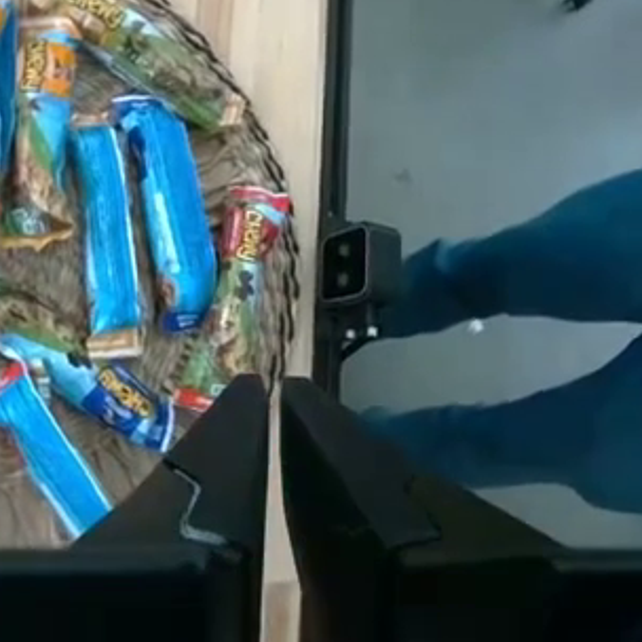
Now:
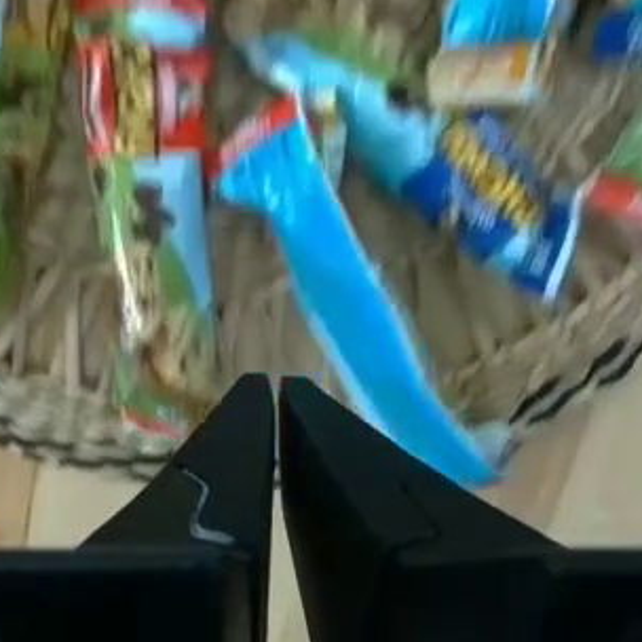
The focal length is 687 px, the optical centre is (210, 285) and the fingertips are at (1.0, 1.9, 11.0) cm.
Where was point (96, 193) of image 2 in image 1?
out of view
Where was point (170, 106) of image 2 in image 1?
out of view
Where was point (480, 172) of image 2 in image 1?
[119, 390]
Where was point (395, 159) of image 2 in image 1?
[77, 390]
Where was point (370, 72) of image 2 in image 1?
[58, 348]
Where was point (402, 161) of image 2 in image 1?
[80, 390]
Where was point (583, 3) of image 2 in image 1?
[157, 310]
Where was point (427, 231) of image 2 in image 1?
[99, 427]
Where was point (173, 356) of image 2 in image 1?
out of view
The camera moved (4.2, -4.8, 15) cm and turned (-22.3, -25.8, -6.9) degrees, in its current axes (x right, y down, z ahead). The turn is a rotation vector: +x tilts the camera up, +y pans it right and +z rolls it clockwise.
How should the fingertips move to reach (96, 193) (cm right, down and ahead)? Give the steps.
Match in image 1: out of view, so can't triangulate
Depth by eye ≈ 18.1 cm
Right of the camera = (x − centre x) × depth ÷ focal length = (96 − 210) × 18.1 ÷ 687 = -3.0 cm
Down from the camera = (y − centre y) × depth ÷ focal length = (193 − 285) × 18.1 ÷ 687 = -2.4 cm
Offset = (right, down, depth) − fingertips = (-3.0, -2.4, 18.1) − (1.0, 1.9, 11.0) = (-4.0, -4.3, 7.1) cm
Would the fingertips close on that exact spot? no
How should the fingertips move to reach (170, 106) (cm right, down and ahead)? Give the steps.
Match in image 1: out of view, so can't triangulate
Depth by eye ≈ 17.5 cm
Right of the camera = (x − centre x) × depth ÷ focal length = (170 − 210) × 17.5 ÷ 687 = -1.0 cm
Down from the camera = (y − centre y) × depth ÷ focal length = (106 − 285) × 17.5 ÷ 687 = -4.6 cm
Offset = (right, down, depth) − fingertips = (-1.0, -4.6, 17.5) − (1.0, 1.9, 11.0) = (-2.0, -6.5, 6.5) cm
Would the fingertips close on that exact spot? no
